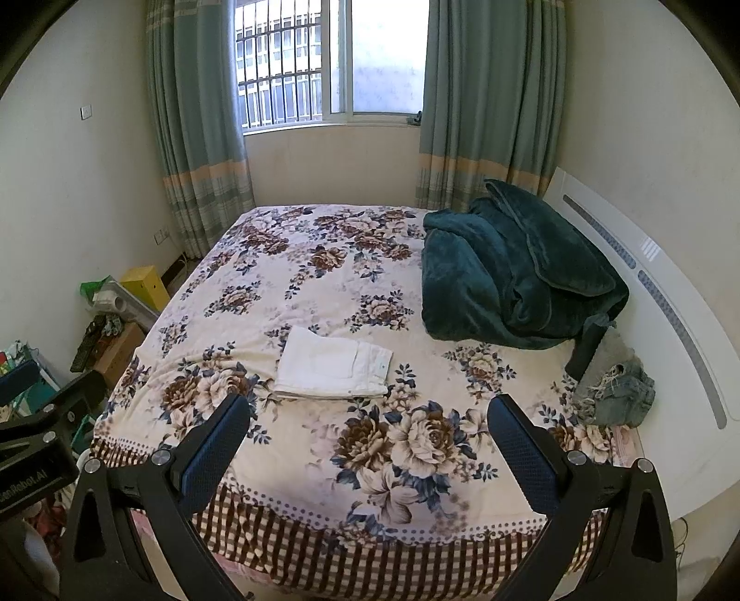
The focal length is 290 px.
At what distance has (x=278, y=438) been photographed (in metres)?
0.65

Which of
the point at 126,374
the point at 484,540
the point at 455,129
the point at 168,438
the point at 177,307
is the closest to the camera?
the point at 484,540

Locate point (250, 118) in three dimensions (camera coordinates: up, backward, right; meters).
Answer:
(1.456, -1.635, -0.864)

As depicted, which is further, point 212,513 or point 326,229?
point 326,229

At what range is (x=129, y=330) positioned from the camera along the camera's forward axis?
49.93 inches

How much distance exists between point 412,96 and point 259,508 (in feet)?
6.98

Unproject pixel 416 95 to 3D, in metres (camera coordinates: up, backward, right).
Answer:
(1.396, -1.417, 0.327)

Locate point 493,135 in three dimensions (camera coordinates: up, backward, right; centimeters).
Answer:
(106.7, -134.1, 76.6)

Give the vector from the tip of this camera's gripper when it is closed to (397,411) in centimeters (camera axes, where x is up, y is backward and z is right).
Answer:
(-22.5, -59.6, 8.3)

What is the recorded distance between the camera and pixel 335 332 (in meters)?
0.92

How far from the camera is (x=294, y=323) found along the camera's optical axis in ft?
3.11

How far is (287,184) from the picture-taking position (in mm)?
1828

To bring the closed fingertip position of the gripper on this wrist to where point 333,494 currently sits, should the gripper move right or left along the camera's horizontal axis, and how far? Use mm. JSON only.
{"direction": "left", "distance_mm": 77}

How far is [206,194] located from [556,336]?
90.83 inches

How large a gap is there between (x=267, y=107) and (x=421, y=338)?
193.7 centimetres

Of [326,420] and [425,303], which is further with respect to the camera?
[425,303]

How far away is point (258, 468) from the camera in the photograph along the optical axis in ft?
1.93

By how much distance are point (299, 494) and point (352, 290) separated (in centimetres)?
74.0

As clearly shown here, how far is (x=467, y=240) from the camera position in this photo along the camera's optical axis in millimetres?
1006

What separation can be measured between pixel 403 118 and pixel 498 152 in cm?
63.3

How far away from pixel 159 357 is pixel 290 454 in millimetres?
654

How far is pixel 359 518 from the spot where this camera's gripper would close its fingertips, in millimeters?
574

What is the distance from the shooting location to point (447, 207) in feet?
5.54

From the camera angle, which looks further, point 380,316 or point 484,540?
point 380,316

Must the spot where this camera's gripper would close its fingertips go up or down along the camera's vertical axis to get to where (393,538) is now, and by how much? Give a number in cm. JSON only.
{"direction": "down", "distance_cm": 46.2}

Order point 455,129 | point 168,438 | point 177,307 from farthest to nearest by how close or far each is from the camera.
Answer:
point 455,129 > point 177,307 > point 168,438

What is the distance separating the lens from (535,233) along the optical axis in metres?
0.86
